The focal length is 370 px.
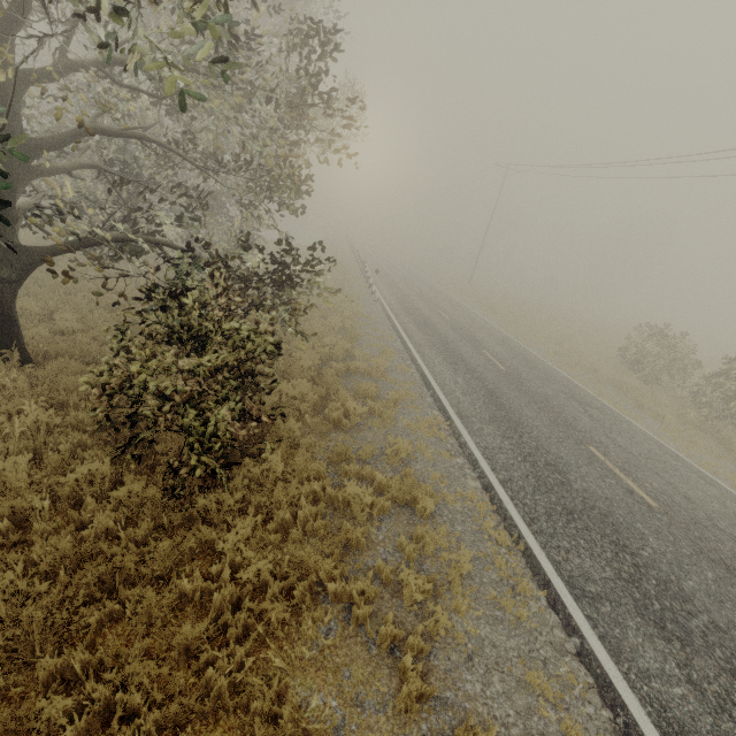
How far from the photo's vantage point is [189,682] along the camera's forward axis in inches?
153

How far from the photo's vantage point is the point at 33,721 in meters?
3.13

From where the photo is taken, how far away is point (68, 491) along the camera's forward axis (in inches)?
211

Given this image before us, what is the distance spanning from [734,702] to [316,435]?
734 cm

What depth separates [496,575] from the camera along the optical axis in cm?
578

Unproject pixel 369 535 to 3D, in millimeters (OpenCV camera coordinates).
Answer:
(28, 2719, 5980)

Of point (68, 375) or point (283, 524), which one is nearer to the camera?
point (283, 524)

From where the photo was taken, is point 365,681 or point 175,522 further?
point 175,522

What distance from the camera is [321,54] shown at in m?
7.20

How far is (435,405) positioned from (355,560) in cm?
613

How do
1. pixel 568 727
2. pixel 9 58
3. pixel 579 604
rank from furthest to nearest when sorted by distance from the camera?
pixel 579 604, pixel 9 58, pixel 568 727

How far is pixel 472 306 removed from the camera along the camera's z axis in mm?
29375

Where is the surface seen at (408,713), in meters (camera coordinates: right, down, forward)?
(0.42, 3.56, 3.79)

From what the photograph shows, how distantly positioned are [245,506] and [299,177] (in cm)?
837

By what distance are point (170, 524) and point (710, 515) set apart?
35.8 feet

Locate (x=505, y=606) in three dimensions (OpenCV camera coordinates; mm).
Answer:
(1984, 3445, 5312)

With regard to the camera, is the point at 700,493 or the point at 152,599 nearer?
the point at 152,599

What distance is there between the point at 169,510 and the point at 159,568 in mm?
842

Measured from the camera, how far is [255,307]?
7.83 m

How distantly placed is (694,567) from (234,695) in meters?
7.66

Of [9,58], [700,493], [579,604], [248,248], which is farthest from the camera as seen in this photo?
[700,493]
